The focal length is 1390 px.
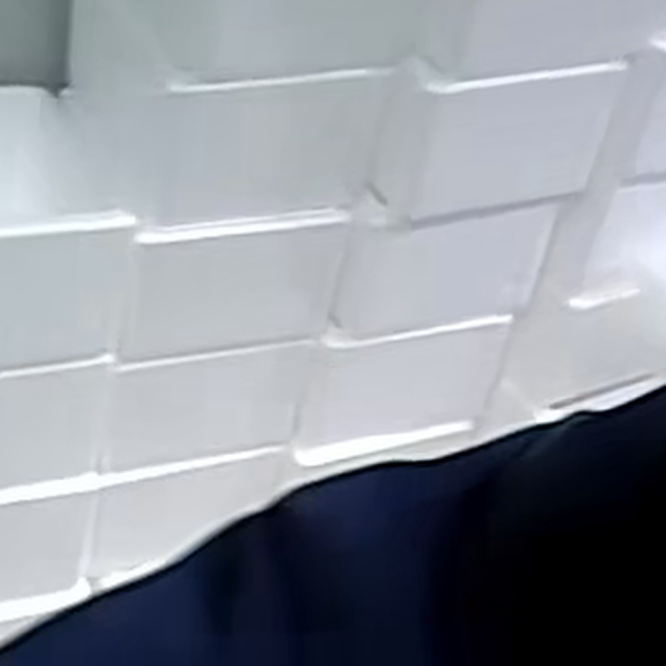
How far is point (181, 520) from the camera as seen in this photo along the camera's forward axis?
1.175 meters

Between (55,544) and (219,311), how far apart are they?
0.792ft

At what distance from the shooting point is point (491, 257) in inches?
43.45

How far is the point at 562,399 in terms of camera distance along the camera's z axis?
1257 millimetres

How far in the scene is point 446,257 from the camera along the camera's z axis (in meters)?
1.088

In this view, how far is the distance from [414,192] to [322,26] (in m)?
0.159

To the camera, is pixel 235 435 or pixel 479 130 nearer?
pixel 479 130

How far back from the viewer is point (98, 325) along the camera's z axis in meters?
1.005

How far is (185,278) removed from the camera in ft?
3.306

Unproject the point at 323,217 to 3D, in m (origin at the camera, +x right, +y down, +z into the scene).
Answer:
(-0.007, -0.086, 1.030)

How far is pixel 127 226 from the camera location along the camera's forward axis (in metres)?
0.954

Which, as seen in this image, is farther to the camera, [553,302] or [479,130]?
[553,302]

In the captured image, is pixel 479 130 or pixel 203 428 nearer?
pixel 479 130

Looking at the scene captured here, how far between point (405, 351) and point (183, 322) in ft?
0.671

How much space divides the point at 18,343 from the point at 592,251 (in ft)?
1.526

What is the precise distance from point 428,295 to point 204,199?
0.633 ft

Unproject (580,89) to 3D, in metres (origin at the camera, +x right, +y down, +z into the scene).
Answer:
(0.178, -0.176, 1.011)

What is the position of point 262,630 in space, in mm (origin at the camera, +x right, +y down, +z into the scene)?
(-17, 70, 336)

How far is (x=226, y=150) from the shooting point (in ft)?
3.429

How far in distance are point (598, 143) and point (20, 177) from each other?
1.448 feet

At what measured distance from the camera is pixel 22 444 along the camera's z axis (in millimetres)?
1045
